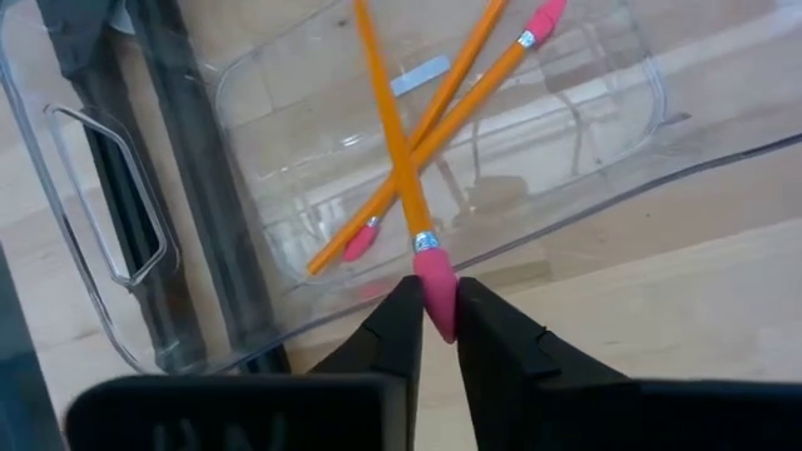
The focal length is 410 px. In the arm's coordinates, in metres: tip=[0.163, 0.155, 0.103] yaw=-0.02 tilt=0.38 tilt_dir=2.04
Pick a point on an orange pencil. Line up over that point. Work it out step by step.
Orange pencil: at (439, 277)
Where the gripper would land: (463, 261)
Error right in the image ≈ 0.000 m
Error up in the image ≈ 0.007 m (measured parallel to the ground, though from here the point appears below the landing spot)
Image right, in the arm's axes = (cos(yaw), sin(yaw)) = (cos(-0.02), sin(-0.02)) = (1.000, -0.020)
Image up, in the arm's axes = (-sin(yaw), cos(yaw)) = (0.020, 1.000)
Move = error right × image right + error up × image up = 0.000 × (1.000, -0.020) + 0.007 × (0.020, 1.000) = (0.000, 0.007) m
Target = tip + move = (0.163, 0.155) + (0.000, 0.007) = (0.163, 0.162) m
Length of the move = √(0.000² + 0.007²) = 0.007 m
Lined up already (within 0.02 m)? 0.007 < 0.02, so yes
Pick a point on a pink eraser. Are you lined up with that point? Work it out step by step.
Pink eraser: at (357, 246)
Where the gripper would land: (463, 261)
Error right in the image ≈ -0.061 m
Error up in the image ≈ 0.008 m
Image right, in the arm's axes = (cos(yaw), sin(yaw)) = (cos(-0.02), sin(-0.02)) = (1.000, -0.020)
Image up, in the arm's axes = (-sin(yaw), cos(yaw)) = (0.020, 1.000)
Move = error right × image right + error up × image up = -0.061 × (1.000, -0.020) + 0.008 × (0.020, 1.000) = (-0.061, 0.009) m
Target = tip + move = (0.163, 0.155) + (-0.061, 0.009) = (0.102, 0.164) m
Length of the move = √((-0.061)² + 0.009²) = 0.062 m
Lined up (within 0.02 m)? 0.062 ≥ 0.02, so no
